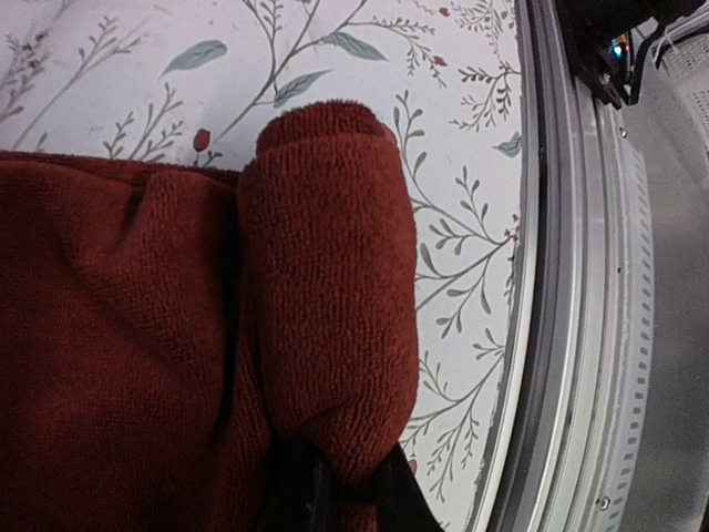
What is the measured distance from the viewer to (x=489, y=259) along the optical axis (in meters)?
0.155

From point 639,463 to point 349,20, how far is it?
0.346 metres

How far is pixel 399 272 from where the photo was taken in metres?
0.077

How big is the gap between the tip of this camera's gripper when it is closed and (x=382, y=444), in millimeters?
25

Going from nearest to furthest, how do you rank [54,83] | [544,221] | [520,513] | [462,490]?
[54,83] → [462,490] → [520,513] → [544,221]

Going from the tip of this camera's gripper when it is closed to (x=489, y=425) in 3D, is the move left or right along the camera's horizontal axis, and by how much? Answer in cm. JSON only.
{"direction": "right", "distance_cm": 5.8}

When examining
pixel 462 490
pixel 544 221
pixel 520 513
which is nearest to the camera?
pixel 462 490

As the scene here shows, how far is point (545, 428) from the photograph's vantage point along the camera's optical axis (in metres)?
0.164

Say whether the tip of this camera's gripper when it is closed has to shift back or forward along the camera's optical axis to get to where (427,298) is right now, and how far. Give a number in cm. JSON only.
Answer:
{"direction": "forward", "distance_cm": 4.4}

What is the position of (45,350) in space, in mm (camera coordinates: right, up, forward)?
(-75, -22, 70)

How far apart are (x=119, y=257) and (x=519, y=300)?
0.155 m

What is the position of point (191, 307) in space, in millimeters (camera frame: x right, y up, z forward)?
(-37, -11, 81)

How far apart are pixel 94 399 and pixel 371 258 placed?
0.073m

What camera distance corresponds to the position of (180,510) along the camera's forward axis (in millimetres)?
79

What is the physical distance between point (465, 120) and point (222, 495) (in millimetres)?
174

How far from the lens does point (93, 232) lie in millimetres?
77

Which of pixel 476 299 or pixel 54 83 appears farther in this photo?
pixel 476 299

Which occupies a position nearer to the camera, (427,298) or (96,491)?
(96,491)

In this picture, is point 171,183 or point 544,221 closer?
point 171,183

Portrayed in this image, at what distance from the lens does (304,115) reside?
75 mm

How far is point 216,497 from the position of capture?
79 mm

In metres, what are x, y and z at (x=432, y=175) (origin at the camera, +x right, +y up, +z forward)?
(0.033, 0.035, 0.149)

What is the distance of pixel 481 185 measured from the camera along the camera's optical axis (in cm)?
16.1

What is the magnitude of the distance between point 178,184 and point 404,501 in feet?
0.281

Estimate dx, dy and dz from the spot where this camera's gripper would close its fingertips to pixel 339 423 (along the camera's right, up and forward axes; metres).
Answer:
(-0.003, 0.019, -0.022)

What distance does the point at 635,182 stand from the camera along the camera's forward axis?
0.797ft

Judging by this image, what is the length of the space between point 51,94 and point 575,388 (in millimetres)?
268
